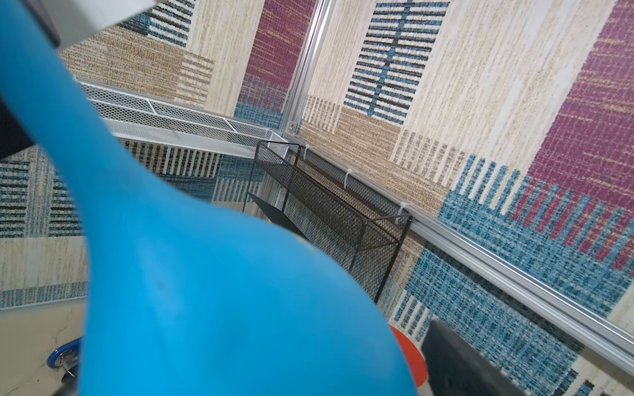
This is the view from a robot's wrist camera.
Of the surface at column 288, row 88 and the surface at column 356, row 61, which sits deeper in the scene? surface at column 288, row 88
Which has the larger depth value, the surface at column 579, row 316 or the surface at column 151, row 153? surface at column 151, row 153
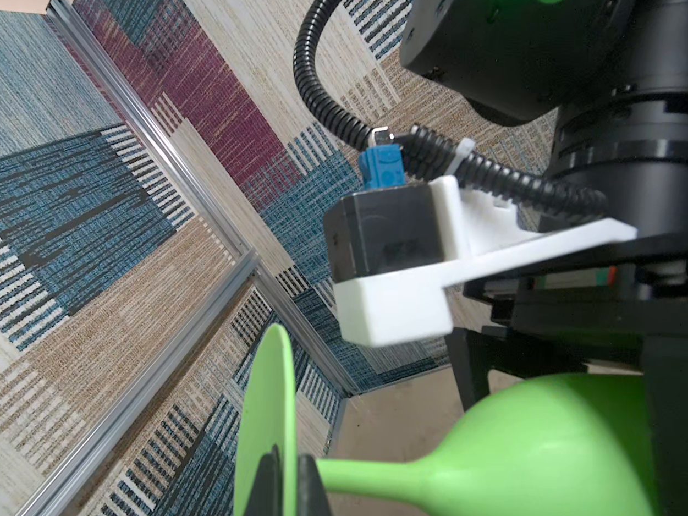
Of the surface at column 342, row 300 and the surface at column 262, row 181, which sits deeper in the scene? surface at column 262, row 181
Which has the larger depth value, the surface at column 267, row 262 or the surface at column 140, row 231? surface at column 267, row 262
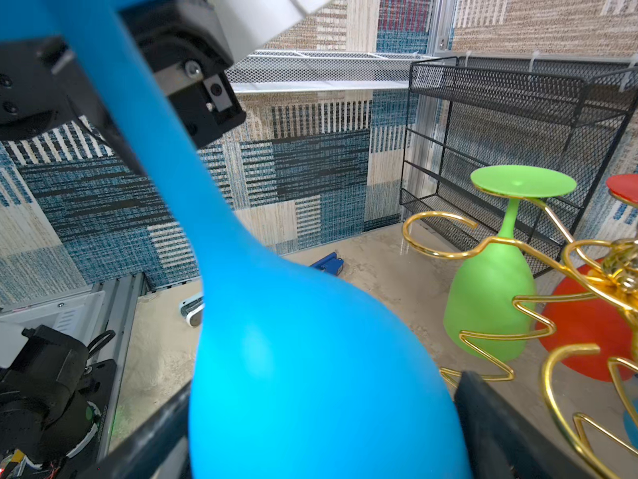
Of the surface at column 453, row 301 and the surface at column 146, row 218, which sits deeper in the scene? surface at column 146, row 218
Which has the larger depth value, the surface at column 198, row 458 or the surface at column 121, row 274? surface at column 121, row 274
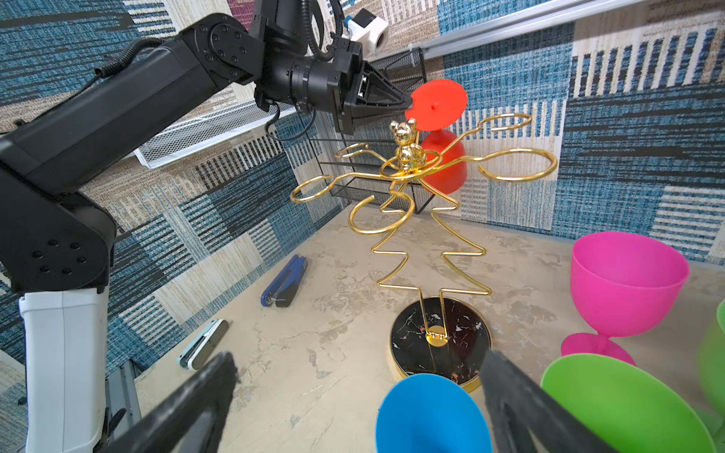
Of the surface at column 528, row 284 and the surface at column 226, row 382, which sits deeper in the scene? surface at column 528, row 284
Which has the larger depth value, the surface at column 286, row 123 or the surface at column 497, row 197? surface at column 286, row 123
